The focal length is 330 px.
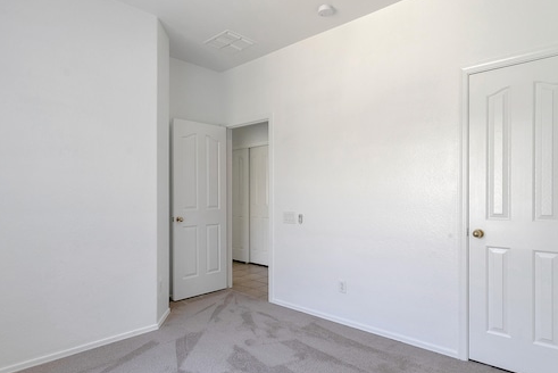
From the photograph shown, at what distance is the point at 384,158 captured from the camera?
2.99 meters

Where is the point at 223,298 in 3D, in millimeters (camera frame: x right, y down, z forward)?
(-678, 1349, 3862)

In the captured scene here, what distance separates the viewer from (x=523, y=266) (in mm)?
2371

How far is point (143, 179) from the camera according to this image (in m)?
2.91

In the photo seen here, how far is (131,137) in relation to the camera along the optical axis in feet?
9.33

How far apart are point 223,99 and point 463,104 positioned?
2803mm

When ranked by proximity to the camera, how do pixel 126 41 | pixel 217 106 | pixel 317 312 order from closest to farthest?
pixel 126 41 < pixel 317 312 < pixel 217 106

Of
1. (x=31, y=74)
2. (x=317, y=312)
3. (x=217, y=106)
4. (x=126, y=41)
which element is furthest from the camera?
(x=217, y=106)

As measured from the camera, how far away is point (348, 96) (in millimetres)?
3231

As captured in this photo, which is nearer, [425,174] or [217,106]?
[425,174]

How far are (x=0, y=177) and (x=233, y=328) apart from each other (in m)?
2.20

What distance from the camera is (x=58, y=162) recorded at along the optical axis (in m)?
2.40

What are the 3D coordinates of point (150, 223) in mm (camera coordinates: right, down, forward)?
(-1192, 345, 2943)

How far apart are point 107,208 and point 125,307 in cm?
89

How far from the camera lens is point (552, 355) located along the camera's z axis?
2246 mm

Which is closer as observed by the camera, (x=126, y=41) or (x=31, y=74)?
(x=31, y=74)

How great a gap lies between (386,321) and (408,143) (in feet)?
5.05

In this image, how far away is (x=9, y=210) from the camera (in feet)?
7.06

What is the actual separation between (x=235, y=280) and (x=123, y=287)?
2.23 metres

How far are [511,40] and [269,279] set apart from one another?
9.80 feet

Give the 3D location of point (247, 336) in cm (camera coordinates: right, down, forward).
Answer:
(-29, 131, 283)

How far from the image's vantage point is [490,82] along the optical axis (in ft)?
8.33

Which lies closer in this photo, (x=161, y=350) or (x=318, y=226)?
(x=161, y=350)
